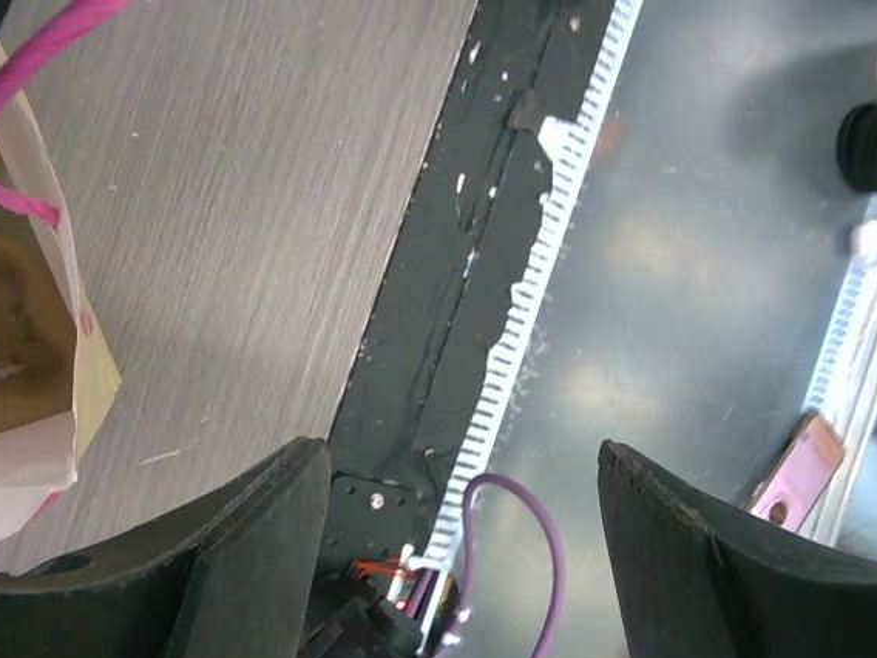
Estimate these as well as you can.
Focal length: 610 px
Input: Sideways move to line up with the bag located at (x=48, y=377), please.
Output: Left by 24.4 centimeters.
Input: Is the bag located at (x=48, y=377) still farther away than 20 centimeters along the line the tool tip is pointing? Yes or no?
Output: No.
